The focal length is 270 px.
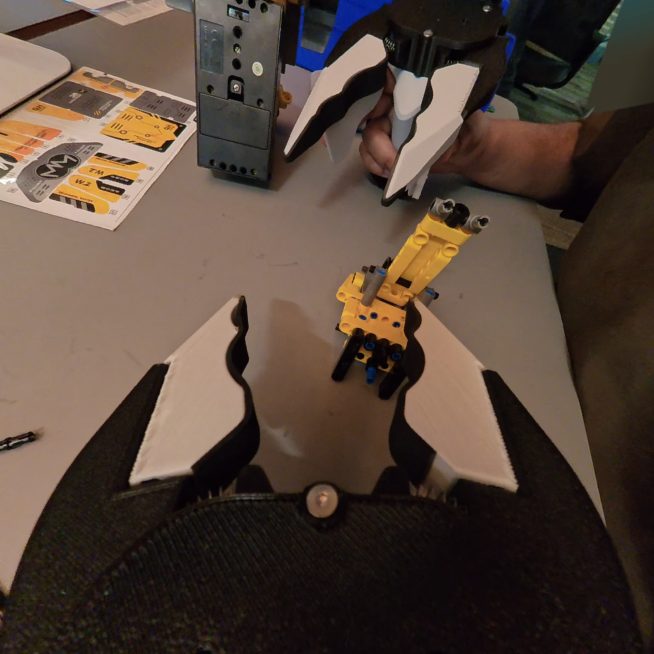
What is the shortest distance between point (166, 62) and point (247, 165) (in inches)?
8.82

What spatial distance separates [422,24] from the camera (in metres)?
0.174

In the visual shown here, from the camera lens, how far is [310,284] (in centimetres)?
21.0

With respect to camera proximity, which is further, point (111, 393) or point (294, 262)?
point (294, 262)

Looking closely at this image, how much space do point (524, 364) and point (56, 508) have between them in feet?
0.877

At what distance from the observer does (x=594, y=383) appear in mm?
210

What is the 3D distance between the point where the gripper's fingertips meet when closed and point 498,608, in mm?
128

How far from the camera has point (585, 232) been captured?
0.844 feet

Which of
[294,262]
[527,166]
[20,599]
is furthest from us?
[527,166]

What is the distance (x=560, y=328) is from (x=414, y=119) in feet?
0.721

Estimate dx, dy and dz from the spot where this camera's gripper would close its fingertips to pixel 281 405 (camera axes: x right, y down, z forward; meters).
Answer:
(-0.027, 0.061, 0.010)

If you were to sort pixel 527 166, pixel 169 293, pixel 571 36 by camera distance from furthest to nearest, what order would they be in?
pixel 571 36 > pixel 527 166 > pixel 169 293

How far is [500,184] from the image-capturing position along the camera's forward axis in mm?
323

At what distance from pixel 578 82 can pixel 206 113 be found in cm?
476.1

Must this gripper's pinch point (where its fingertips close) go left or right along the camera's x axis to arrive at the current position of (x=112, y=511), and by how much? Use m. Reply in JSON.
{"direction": "left", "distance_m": 0.042}

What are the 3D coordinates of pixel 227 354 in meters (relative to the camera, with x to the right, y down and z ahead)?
(-0.034, 0.009, 0.094)

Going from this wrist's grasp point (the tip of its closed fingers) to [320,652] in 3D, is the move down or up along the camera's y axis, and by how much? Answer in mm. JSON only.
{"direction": "down", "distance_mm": 58}

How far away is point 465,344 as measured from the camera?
215 mm

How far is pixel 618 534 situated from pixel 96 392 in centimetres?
32.0

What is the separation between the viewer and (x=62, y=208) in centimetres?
19.3

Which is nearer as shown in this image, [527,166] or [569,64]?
[527,166]

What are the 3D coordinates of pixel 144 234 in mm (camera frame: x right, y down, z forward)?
(-132, -67, 198)

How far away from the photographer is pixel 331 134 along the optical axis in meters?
0.196

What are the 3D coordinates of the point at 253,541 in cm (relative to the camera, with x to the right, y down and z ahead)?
(-1.2, 3.6, 4.7)

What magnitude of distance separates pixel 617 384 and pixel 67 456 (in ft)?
1.112

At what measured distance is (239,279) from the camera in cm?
19.8
